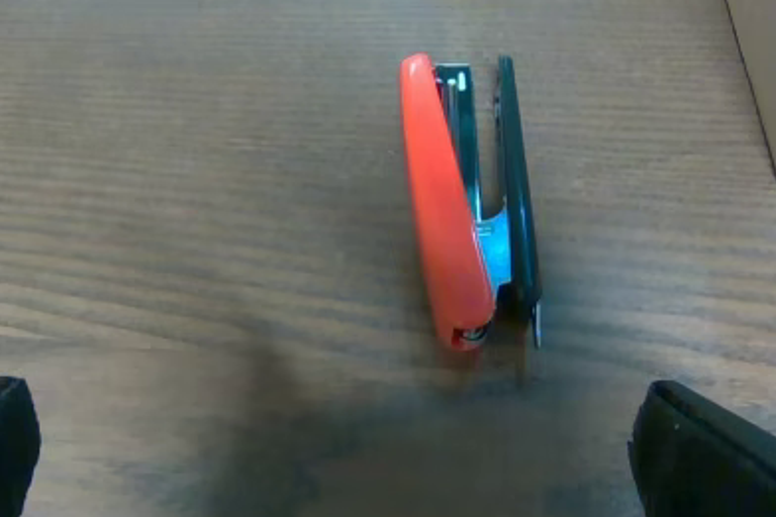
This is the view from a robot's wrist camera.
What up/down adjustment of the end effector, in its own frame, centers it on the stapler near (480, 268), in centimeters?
down: 2.6 centimeters
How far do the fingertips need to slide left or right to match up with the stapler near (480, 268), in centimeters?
right: 4.2 centimeters
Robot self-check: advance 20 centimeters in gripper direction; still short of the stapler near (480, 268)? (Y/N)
N
